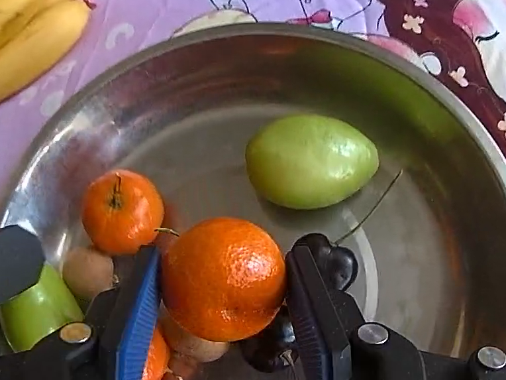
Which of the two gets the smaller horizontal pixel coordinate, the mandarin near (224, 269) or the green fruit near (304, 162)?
the mandarin

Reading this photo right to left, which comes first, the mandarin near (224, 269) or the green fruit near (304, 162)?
the green fruit

